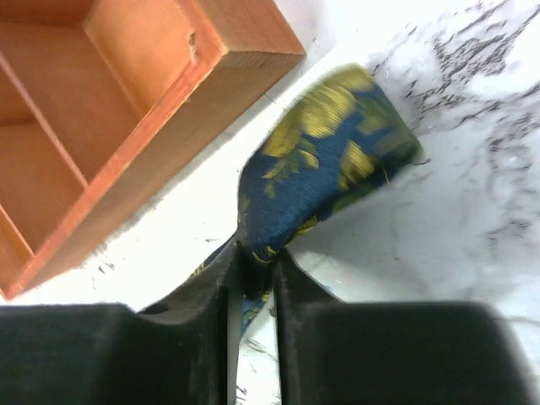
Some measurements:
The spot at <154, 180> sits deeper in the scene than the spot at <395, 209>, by 33 millimeters.
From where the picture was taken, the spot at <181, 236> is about 191 millimeters away.
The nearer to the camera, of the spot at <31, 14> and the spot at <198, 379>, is the spot at <198, 379>.
